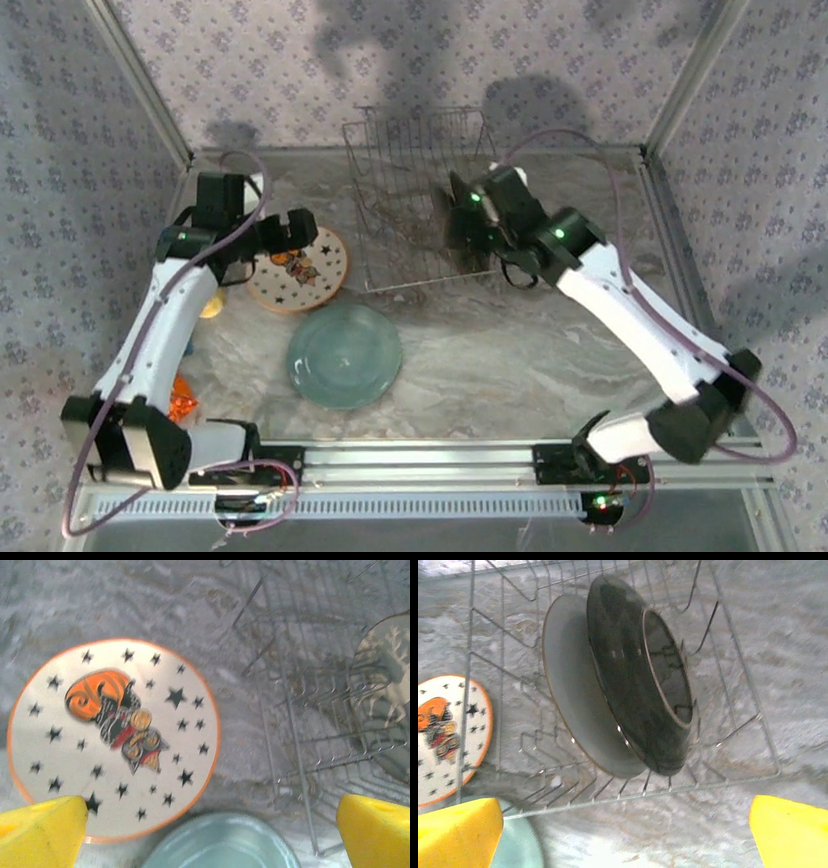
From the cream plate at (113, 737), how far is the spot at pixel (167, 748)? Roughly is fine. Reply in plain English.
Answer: The cream plate at (113, 737) and the spot at pixel (167, 748) are 6 centimetres apart.
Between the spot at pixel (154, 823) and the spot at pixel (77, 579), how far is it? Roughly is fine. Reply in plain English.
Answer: The 3D distance between the spot at pixel (77, 579) and the spot at pixel (154, 823) comes to 31 centimetres.
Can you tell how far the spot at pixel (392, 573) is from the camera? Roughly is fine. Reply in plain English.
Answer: The z-distance from the camera to the spot at pixel (392, 573) is 55 centimetres.
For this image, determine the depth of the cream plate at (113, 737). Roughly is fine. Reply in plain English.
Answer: The z-distance from the camera to the cream plate at (113, 737) is 28 centimetres.
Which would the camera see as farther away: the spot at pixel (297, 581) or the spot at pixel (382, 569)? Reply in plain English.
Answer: Depth comparison of the spot at pixel (297, 581) and the spot at pixel (382, 569): the farther is the spot at pixel (382, 569).
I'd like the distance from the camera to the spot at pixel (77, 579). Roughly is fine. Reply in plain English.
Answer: From where the picture was taken, the spot at pixel (77, 579) is about 32 centimetres away.
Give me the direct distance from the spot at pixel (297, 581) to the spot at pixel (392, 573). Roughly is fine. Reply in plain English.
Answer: The spot at pixel (392, 573) lies at a distance from the spot at pixel (297, 581) of about 27 centimetres.
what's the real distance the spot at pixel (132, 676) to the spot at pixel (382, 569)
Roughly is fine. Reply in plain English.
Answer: The distance from the spot at pixel (132, 676) to the spot at pixel (382, 569) is 59 centimetres.
